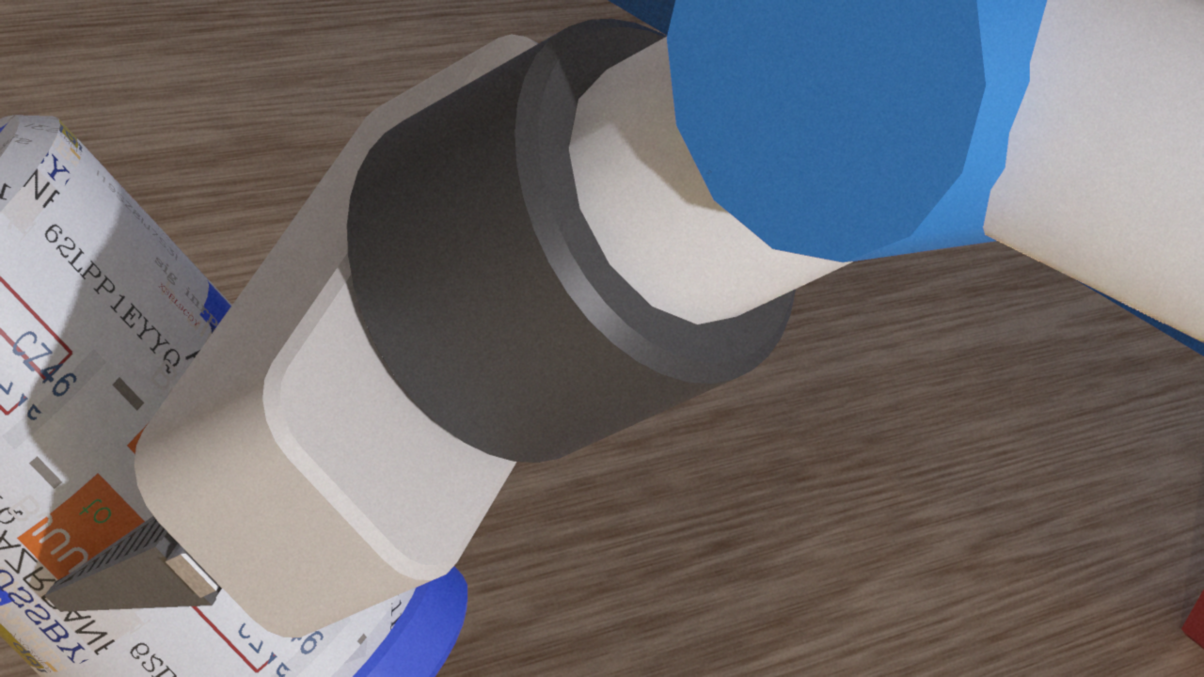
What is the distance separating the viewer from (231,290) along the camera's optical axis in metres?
2.822

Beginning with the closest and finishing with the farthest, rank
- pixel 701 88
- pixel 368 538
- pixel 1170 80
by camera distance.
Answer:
1. pixel 1170 80
2. pixel 701 88
3. pixel 368 538

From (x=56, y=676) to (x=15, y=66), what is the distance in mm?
2273

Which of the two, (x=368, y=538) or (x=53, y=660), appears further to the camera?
(x=53, y=660)

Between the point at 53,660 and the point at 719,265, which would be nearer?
the point at 719,265

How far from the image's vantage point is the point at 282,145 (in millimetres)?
3069

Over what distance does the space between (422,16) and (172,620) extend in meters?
2.675

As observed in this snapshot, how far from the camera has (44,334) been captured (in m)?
0.743

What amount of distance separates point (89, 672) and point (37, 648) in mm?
13

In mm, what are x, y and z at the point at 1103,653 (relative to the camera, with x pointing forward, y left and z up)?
(2862, -395, -248)

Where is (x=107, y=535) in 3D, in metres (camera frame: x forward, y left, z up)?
(0.753, 0.102, -0.041)

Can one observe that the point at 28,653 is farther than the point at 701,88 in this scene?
Yes

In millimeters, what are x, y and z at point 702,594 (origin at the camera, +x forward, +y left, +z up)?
(2701, -74, -190)

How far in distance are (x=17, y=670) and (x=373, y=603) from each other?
1.642m

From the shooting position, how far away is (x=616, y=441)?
112.26 inches

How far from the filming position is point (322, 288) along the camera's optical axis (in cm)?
69.0

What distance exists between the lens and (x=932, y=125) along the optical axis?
0.594 meters

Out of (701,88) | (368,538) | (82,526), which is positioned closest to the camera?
(701,88)

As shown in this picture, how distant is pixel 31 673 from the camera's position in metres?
2.298

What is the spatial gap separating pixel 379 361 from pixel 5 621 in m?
0.132

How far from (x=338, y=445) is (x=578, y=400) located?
0.046 meters

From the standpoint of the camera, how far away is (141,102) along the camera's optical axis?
3.036 meters

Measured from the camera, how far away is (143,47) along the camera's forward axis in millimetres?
3126
